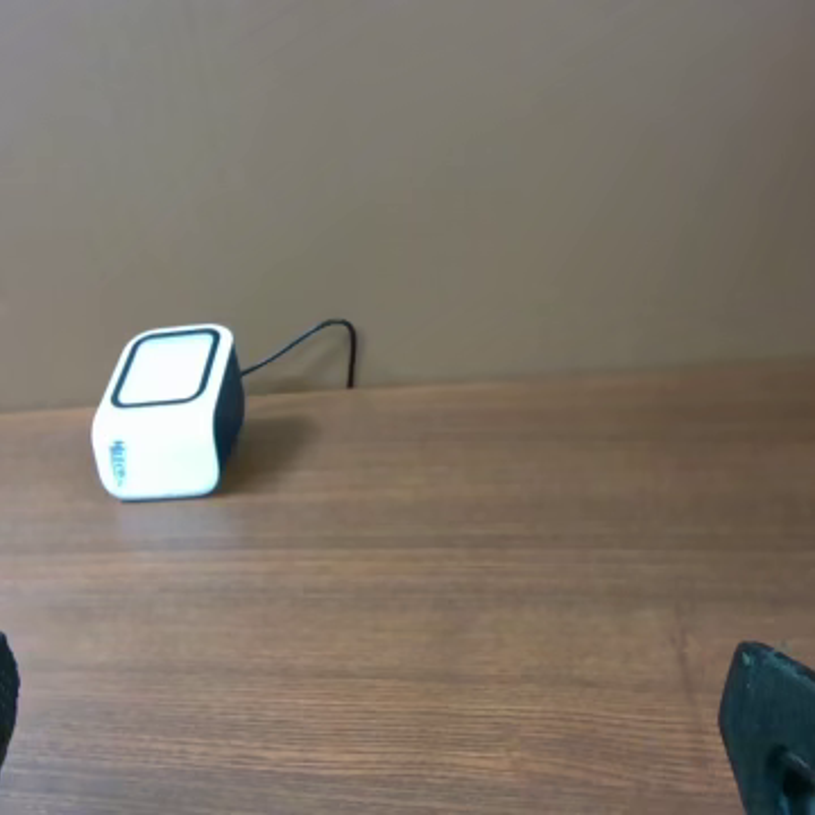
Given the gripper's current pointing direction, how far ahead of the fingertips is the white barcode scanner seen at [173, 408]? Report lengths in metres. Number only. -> 0.384
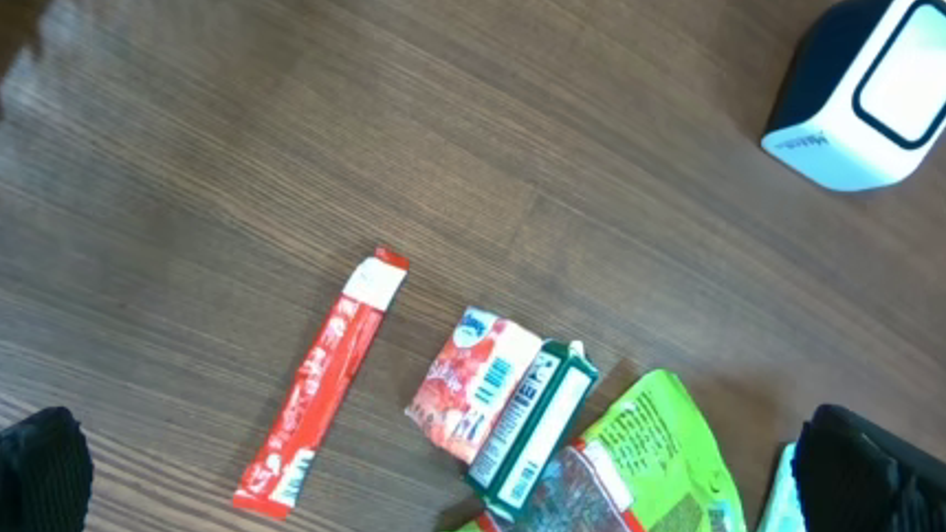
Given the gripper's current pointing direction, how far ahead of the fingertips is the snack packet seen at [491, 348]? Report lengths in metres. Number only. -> 0.228
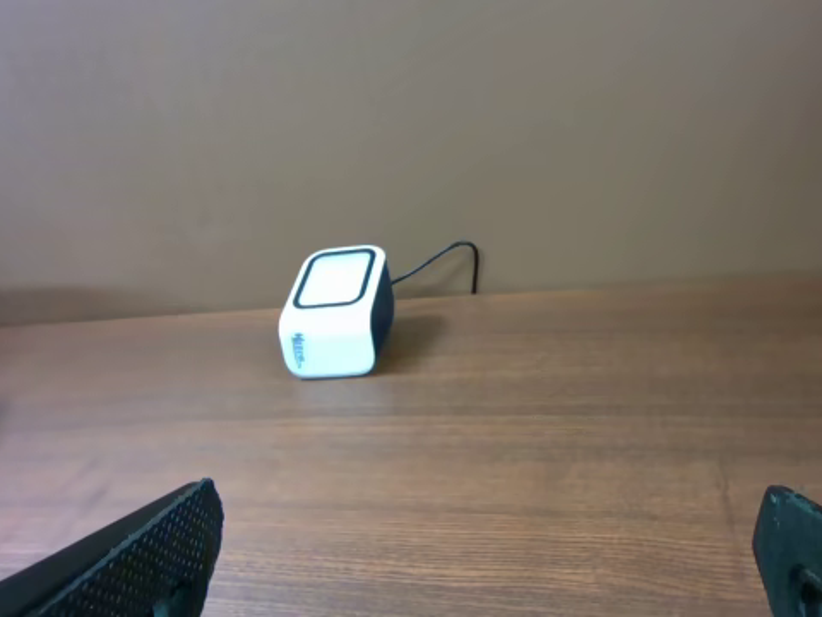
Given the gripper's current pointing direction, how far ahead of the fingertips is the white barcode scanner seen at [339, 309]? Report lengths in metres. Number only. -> 0.385
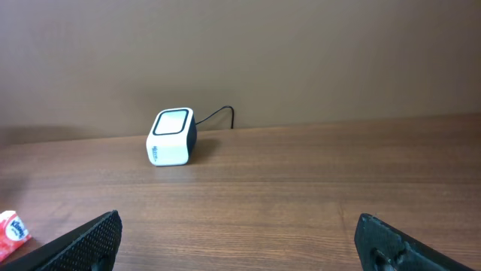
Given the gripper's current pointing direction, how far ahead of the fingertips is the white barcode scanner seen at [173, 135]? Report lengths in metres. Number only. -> 0.384
